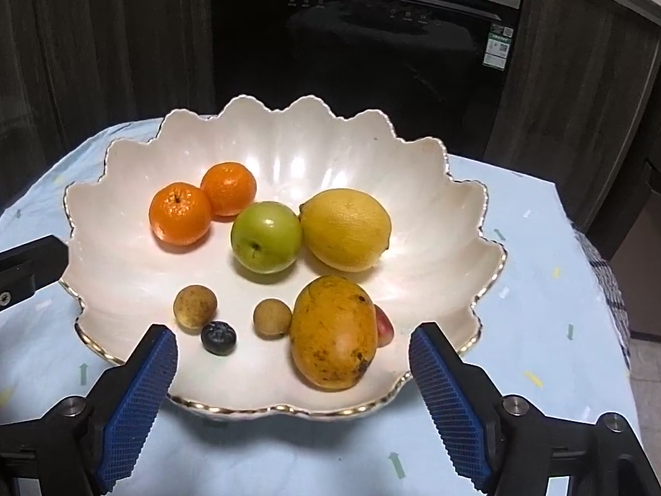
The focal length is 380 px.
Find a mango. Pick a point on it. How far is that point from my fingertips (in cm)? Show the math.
Where the fingertips would meet: at (296, 331), depth ≈ 12.9 cm
Mango: at (334, 333), depth ≈ 18.3 cm
Forward = object depth - fingertip depth = 18.3 - 12.9 = 5.4 cm
Right of the fingertips ≈ 1.9 cm
Down from the fingertips ≈ 1.7 cm
Total distance = √(forward² + right² + down²) = √(5.4² + 1.9² + 1.7²) = 6.0 cm
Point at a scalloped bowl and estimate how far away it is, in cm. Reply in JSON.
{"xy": [411, 172], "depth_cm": 29.8}
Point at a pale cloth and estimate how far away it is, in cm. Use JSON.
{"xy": [535, 271], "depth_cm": 27.3}
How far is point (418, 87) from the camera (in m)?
0.668
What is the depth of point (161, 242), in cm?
27.8
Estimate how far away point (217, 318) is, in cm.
23.3
